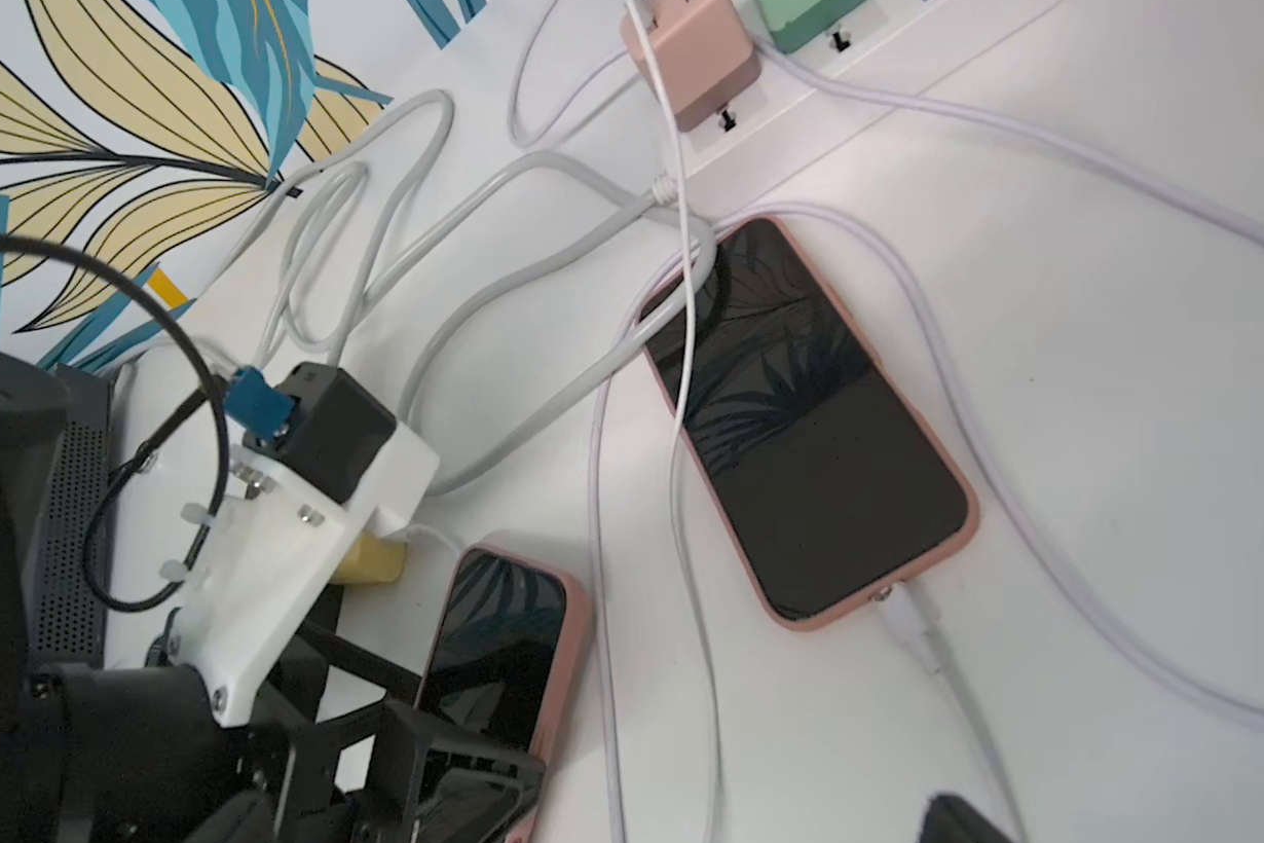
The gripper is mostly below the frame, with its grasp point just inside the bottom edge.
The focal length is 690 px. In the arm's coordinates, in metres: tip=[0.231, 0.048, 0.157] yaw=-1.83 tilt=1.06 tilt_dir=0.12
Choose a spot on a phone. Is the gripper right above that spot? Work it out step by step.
Phone: at (845, 499)
Going straight down, the gripper lands at: (871, 830)
Offset right in the picture ≈ 0.011 m (as if seen from straight overhead; perspective puts the point's pixel left of the landing spot)
Offset up in the picture ≈ 0.092 m
Picture right, in the arm's axes = (cos(yaw), sin(yaw)) = (cos(-1.83), sin(-1.83)) = (-0.256, -0.967)
Picture up, in the arm's axes = (-sin(yaw), cos(yaw)) = (0.967, -0.256)
Move = offset right · picture right + offset up · picture up = 0.011 · (-0.256, -0.967) + 0.092 · (0.967, -0.256) = (0.086, -0.034) m
Goal = tip + move = (0.231, 0.048) + (0.086, -0.034) = (0.317, 0.014) m
Length of the move = √(0.086² + (-0.034)²) = 0.092 m
Lined up (within 0.02 m)? 0.092 ≥ 0.02, so no
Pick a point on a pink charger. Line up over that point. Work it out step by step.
Pink charger: at (701, 40)
Going straight down, the gripper lands at: (871, 830)
Offset right in the picture ≈ -0.001 m
Offset up in the picture ≈ 0.250 m
Picture right, in the arm's axes = (cos(yaw), sin(yaw)) = (cos(-1.83), sin(-1.83)) = (-0.256, -0.967)
Picture up, in the arm's axes = (-sin(yaw), cos(yaw)) = (0.967, -0.256)
Move = offset right · picture right + offset up · picture up = -0.001 · (-0.256, -0.967) + 0.250 · (0.967, -0.256) = (0.242, -0.063) m
Goal = tip + move = (0.231, 0.048) + (0.242, -0.063) = (0.473, -0.015) m
Length of the move = √(0.242² + (-0.063)²) = 0.250 m
Lined up to begin with (within 0.02 m)? 0.250 ≥ 0.02, so no
